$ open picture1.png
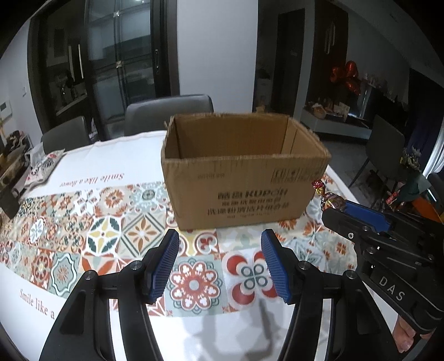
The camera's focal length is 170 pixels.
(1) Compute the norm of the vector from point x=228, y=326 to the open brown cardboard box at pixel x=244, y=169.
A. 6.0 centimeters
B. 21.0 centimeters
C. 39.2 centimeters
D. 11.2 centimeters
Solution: B
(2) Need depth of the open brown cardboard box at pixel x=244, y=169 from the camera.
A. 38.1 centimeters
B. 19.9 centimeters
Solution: B
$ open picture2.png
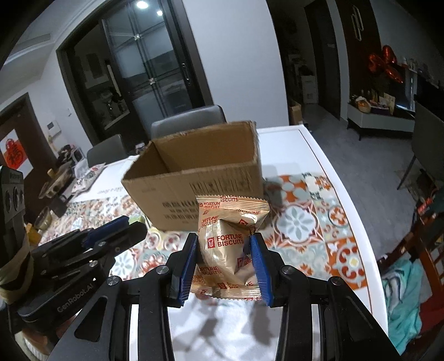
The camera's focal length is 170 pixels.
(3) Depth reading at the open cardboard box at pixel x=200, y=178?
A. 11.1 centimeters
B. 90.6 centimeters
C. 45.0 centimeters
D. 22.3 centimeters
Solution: D
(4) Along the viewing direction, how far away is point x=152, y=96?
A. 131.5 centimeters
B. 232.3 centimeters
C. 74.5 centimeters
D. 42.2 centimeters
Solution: A
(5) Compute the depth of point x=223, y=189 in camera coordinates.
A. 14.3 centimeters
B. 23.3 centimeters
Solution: B
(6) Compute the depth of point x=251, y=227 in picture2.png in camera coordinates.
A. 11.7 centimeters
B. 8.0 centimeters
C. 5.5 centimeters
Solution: A
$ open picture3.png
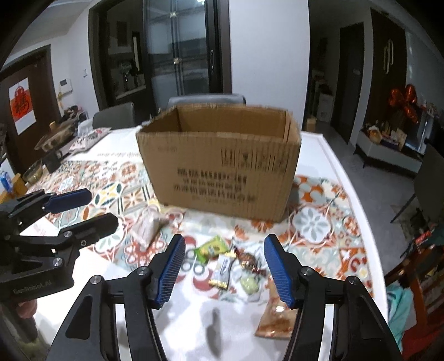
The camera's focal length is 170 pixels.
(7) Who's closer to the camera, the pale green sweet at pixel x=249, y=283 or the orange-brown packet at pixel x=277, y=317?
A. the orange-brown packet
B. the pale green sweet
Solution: A
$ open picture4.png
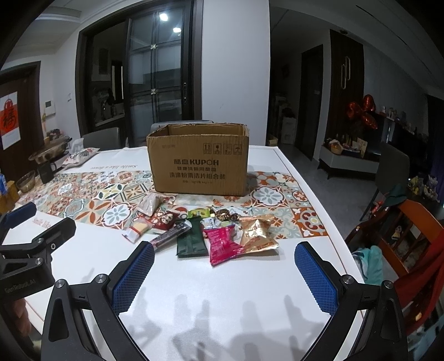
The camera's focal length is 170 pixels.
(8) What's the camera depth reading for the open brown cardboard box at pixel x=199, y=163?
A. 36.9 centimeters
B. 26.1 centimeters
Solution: A
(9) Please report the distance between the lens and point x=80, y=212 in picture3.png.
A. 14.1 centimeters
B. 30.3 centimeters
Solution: B
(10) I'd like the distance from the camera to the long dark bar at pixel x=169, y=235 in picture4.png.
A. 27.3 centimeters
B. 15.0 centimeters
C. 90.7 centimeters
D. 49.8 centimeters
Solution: A
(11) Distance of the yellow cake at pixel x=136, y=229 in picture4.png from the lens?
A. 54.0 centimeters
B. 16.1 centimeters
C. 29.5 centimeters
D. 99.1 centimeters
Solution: C
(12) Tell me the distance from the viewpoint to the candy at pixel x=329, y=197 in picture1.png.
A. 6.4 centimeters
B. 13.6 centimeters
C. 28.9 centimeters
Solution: B
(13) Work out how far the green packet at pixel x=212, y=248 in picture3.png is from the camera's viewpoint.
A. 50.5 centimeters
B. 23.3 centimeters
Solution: B
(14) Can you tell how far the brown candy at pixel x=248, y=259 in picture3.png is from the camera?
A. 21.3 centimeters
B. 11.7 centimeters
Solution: A
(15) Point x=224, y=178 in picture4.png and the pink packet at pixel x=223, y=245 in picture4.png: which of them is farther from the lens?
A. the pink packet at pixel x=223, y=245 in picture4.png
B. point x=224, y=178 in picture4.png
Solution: B
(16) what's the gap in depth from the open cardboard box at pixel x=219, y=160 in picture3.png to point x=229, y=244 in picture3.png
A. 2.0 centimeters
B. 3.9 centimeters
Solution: B
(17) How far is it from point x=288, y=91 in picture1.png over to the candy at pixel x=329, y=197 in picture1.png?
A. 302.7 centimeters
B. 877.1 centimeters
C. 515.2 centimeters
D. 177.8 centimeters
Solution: A
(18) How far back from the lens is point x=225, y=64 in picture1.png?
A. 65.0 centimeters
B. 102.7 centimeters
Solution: B
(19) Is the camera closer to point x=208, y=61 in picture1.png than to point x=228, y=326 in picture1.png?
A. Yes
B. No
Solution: B
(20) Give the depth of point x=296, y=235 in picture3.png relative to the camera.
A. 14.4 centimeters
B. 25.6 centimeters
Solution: B
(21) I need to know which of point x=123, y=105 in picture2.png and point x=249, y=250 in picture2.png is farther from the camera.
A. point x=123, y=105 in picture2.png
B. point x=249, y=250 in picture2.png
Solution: A
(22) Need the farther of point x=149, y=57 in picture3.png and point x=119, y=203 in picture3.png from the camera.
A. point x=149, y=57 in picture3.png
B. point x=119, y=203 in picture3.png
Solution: A
